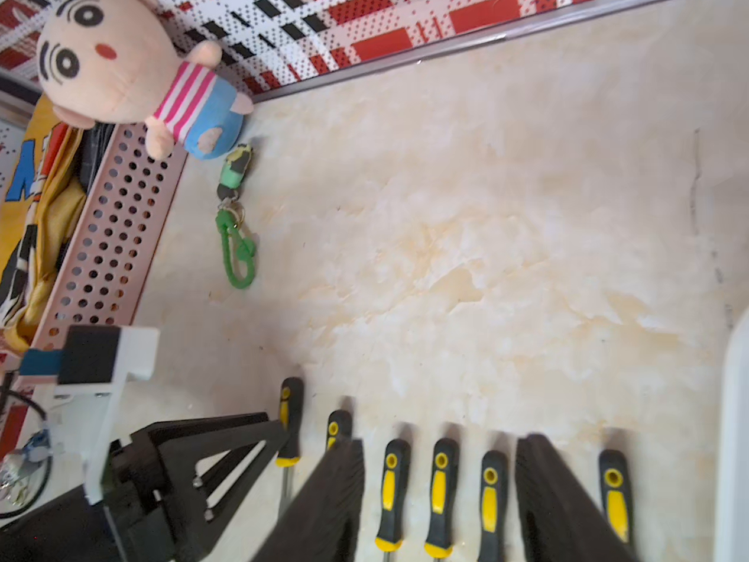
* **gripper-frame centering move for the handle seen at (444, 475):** 0.006 metres to the right, 0.147 metres down
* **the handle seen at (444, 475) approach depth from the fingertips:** 0.101 metres
